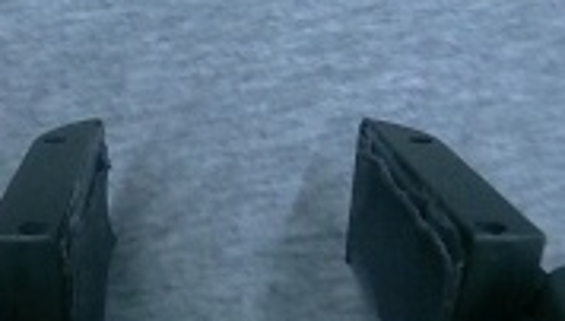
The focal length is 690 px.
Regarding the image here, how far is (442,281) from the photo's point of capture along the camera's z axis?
0.255 feet

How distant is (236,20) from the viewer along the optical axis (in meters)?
0.121

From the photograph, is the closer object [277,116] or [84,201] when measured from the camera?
[84,201]

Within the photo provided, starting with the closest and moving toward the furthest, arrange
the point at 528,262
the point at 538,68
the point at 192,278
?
1. the point at 528,262
2. the point at 192,278
3. the point at 538,68

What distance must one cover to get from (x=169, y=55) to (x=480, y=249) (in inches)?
2.50

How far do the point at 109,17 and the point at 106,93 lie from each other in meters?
0.016

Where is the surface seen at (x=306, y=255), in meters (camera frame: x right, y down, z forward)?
(0.003, 0.014, 0.104)

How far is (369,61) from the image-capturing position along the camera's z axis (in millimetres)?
120

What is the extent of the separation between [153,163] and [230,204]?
0.045ft

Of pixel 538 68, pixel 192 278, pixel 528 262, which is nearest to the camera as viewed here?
pixel 528 262

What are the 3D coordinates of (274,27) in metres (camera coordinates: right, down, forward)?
(-0.002, -0.023, 0.121)

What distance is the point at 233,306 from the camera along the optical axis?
0.099 metres

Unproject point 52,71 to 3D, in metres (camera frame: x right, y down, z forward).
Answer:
(-0.039, -0.015, 0.112)

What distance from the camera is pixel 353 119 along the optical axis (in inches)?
4.50

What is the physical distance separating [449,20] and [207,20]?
0.044m

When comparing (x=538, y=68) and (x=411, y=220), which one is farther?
(x=538, y=68)

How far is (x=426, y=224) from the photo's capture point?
8.3 centimetres

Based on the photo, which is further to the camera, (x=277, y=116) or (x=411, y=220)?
(x=277, y=116)

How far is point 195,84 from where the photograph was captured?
11.4 centimetres

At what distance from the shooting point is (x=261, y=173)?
0.108 metres

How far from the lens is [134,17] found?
0.390 ft

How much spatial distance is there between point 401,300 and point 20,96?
0.067 meters

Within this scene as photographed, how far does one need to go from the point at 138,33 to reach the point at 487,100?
59 mm
